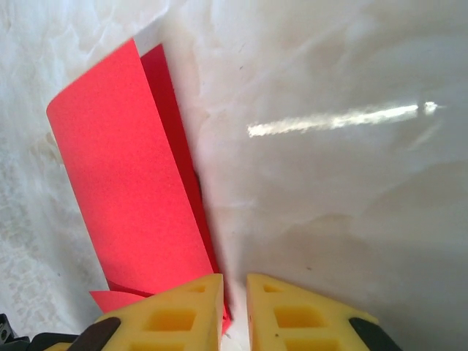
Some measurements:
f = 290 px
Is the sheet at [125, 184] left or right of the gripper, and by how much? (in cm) left by 4.7 centimeters
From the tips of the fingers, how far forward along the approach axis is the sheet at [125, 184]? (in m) 0.040 meters
